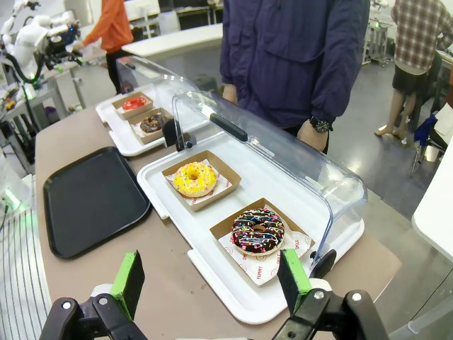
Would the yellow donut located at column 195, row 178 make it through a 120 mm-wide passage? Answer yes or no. yes
